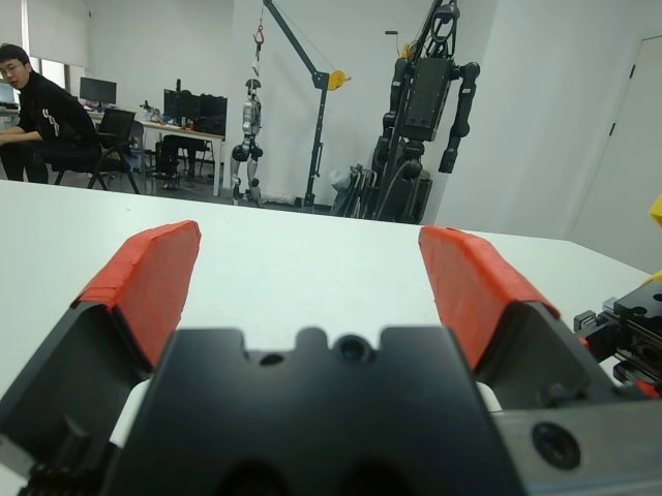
Q: Looking from the camera, how much further away is pixel (x=295, y=110) than pixel (x=540, y=50)?
(A) 0.82 m (B) 0.10 m (C) 0.41 m (D) 0.21 m
A: A
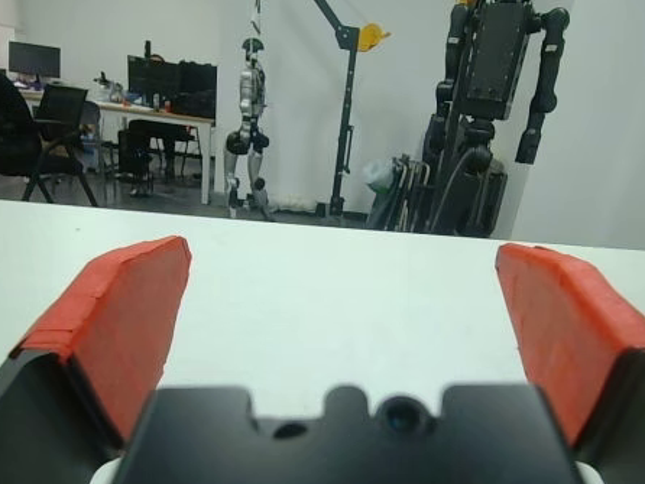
Q: Looking from the camera, how much further away is pixel (x=57, y=26) than pixel (x=310, y=23)?
(A) 1.11 m (B) 0.51 m (C) 2.41 m
A: A
